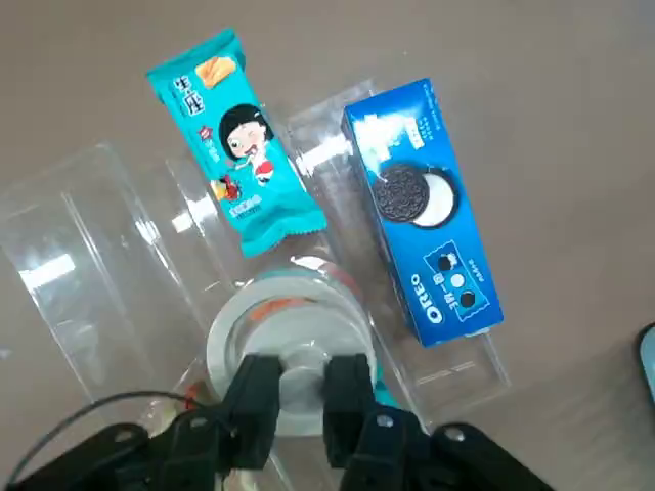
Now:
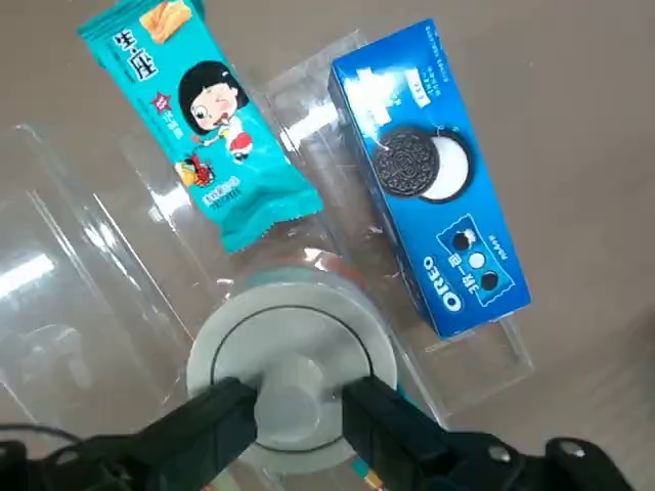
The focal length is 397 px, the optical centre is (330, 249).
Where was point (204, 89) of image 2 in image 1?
[239, 125]
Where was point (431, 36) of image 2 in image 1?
[427, 92]
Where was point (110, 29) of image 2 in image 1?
[171, 74]
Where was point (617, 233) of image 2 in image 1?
[594, 269]
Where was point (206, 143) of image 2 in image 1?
[237, 167]
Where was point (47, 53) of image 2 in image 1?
[109, 82]
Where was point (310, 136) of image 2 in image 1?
[323, 164]
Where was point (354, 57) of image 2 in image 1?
[363, 105]
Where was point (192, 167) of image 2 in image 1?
[224, 185]
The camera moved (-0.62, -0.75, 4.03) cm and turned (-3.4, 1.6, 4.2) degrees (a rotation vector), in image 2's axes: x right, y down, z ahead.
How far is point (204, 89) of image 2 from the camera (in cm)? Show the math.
Same point in image 1: (239, 125)
Lens distortion: small
Without the rotation = (239, 125) rotated by (3.4, -1.6, -4.2) degrees = (215, 105)
Parallax in y = 105 − 89 = 16 px
Pixels from centre = 105 − 249 = -144 px
Depth = (focal length × move down − pixels from centre × move ahead) / parallax = (397 × (-0.75) − (-144) × 4.03) / 16 = (-297.75 − (-580.32)) / 16 = 282.57 / 16 = 17.7 cm
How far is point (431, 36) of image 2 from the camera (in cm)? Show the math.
Same point in image 1: (427, 92)
Lens distortion: small
Without the rotation = (427, 92) rotated by (3.4, -1.6, -4.2) degrees = (405, 59)
Parallax in x = 405 − 431 = -26 px
Pixels from centre = 405 − 330 = 75 px
Depth = (focal length × move right − pixels from centre × move ahead) / parallax = (397 × (-0.62) − 75 × 4.03) / (-26) = (-246.14 − 302.25) / (-26) = -548.39 / (-26) = 21.1 cm
